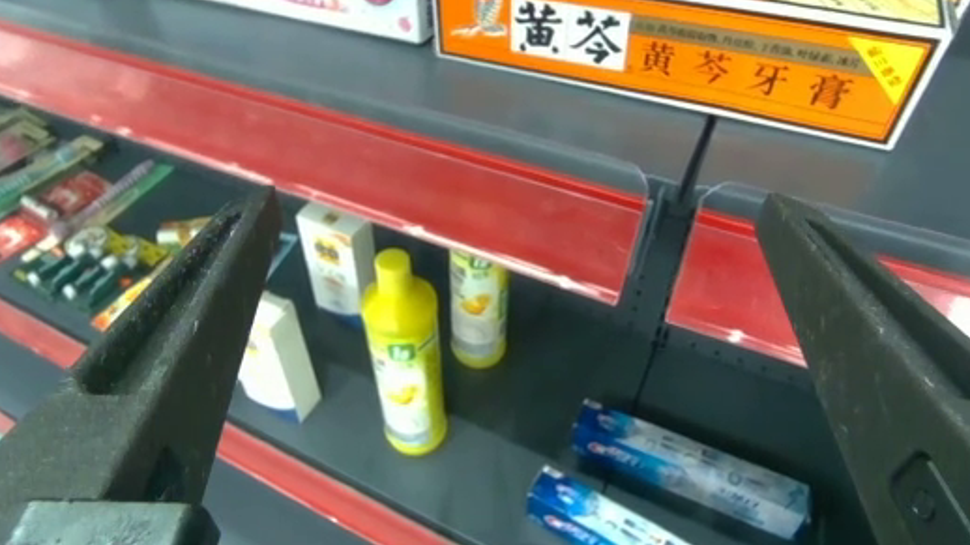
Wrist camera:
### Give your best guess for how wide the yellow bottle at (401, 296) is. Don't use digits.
Fifty-three millimetres

